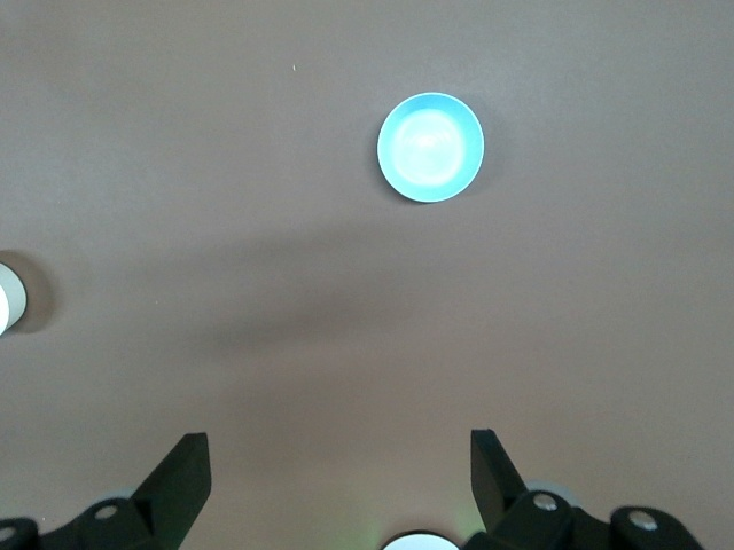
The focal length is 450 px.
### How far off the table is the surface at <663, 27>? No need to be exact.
around 0.00 m

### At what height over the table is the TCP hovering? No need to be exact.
around 0.42 m

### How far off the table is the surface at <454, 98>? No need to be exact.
around 0.02 m

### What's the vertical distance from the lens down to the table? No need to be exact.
around 0.56 m

